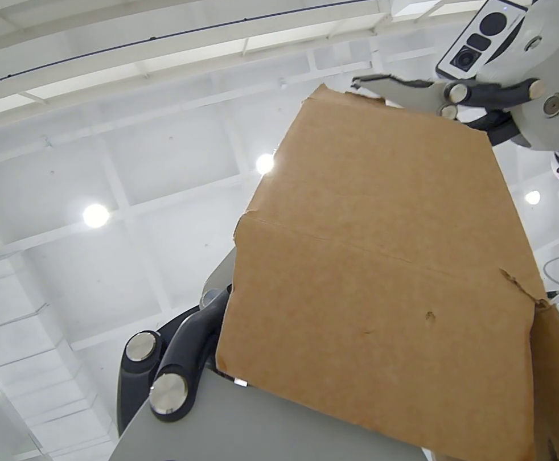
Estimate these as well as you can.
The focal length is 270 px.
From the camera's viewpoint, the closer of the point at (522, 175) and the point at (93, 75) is the point at (93, 75).
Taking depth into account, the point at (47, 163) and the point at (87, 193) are 0.6 metres apart.
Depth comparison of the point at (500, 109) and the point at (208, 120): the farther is the point at (208, 120).
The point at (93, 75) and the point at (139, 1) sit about 1.0 metres from each other.
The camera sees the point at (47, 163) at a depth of 3.2 metres.
